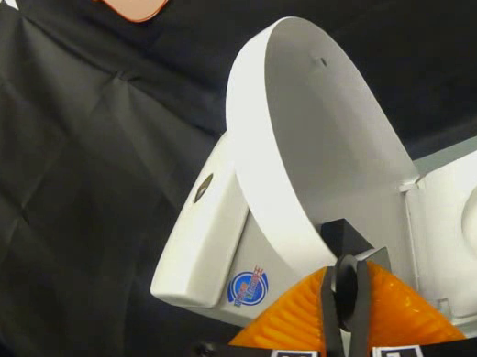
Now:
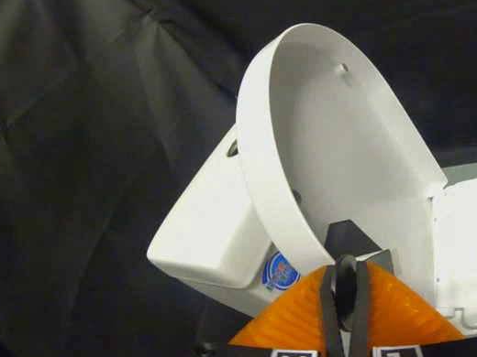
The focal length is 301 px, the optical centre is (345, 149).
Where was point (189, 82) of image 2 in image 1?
[174, 129]
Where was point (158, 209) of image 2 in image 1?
hidden
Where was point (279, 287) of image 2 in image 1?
[246, 303]
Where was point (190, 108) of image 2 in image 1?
[180, 156]
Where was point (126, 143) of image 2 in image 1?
[132, 198]
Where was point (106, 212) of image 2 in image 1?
[133, 264]
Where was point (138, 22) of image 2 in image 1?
[109, 86]
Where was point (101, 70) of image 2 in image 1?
[89, 137]
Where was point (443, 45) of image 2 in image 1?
[395, 37]
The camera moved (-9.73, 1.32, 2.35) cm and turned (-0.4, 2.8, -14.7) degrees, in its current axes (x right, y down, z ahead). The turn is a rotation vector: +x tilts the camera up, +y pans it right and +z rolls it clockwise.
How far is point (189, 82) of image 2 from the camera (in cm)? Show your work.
Match in image 1: (174, 129)
Lens distortion: too large to triangulate
Estimated depth ≈ 99.5 cm
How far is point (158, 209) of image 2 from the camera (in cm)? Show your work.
Match in image 1: hidden, so can't triangulate
Estimated depth ≈ 87.1 cm
